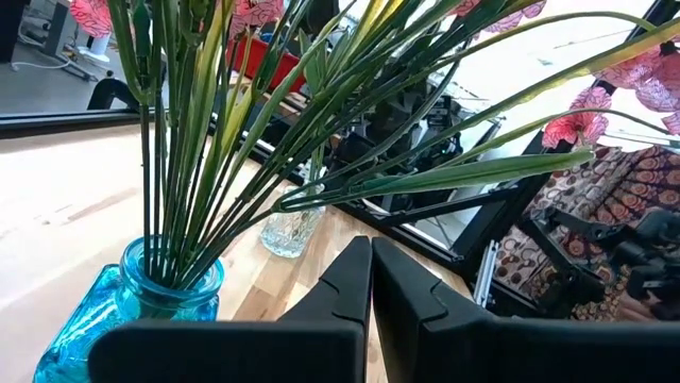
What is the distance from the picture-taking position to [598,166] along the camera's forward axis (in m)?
3.149

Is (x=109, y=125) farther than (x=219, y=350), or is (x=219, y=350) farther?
(x=109, y=125)

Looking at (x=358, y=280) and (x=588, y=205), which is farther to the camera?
(x=588, y=205)

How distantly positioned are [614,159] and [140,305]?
378.2 centimetres

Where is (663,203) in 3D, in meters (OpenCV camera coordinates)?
(2.184, 0.063, 2.315)

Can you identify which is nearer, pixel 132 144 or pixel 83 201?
pixel 83 201

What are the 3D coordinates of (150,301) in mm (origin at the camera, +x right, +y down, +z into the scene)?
(-86, 48, 154)

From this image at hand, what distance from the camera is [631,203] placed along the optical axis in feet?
8.292

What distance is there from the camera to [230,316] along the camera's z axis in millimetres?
337

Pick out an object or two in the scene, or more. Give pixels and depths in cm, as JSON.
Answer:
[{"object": "blue vase", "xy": [128, 309], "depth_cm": 15.5}]

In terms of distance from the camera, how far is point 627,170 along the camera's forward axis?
271.0cm

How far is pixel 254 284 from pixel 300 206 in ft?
0.955

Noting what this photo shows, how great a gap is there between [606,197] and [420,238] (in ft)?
8.933

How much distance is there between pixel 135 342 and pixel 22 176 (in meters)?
0.450

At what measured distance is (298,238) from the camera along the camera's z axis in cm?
48.4

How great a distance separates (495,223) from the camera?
0.774 meters

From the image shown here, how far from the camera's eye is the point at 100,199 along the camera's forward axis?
385mm

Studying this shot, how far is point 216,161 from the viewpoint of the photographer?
0.157m
